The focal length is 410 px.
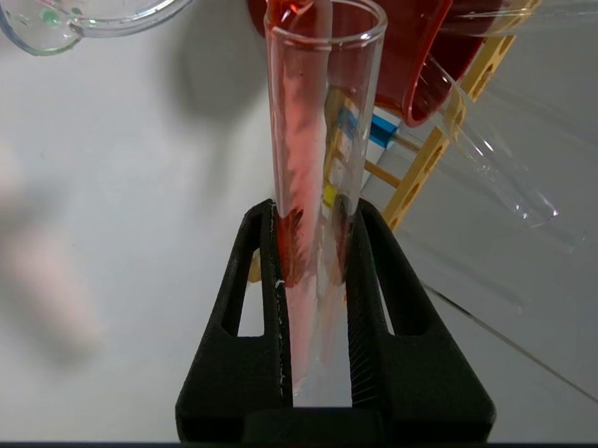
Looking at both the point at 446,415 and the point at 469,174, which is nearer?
the point at 446,415

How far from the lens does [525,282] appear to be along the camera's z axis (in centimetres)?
45.3

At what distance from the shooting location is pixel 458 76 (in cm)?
19.9

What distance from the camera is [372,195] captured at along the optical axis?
52.1 centimetres

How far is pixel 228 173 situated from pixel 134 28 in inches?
4.56

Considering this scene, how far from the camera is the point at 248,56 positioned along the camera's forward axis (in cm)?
20.5

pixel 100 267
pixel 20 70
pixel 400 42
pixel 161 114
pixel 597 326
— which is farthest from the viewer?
pixel 597 326

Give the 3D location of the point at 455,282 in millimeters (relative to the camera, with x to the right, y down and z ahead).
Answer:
(183, 69, 486)

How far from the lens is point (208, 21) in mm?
171

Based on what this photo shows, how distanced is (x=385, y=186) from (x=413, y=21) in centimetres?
38.3

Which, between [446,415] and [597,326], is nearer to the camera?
[446,415]

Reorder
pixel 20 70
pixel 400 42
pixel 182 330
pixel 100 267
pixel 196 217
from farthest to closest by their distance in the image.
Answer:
pixel 182 330
pixel 196 217
pixel 100 267
pixel 400 42
pixel 20 70

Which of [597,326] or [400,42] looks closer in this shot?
[400,42]

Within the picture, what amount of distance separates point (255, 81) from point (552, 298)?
40.0 centimetres

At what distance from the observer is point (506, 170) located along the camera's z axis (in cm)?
45.4

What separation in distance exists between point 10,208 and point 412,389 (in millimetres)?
147

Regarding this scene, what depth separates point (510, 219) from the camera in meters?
0.455

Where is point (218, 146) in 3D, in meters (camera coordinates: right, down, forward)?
(-0.045, -0.044, 0.227)

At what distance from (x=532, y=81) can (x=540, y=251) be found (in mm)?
180

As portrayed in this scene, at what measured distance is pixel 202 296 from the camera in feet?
1.044

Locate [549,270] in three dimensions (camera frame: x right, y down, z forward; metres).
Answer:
(0.265, 0.049, 0.442)

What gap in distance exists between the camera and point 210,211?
258 millimetres

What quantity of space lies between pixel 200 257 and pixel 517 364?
0.386 meters
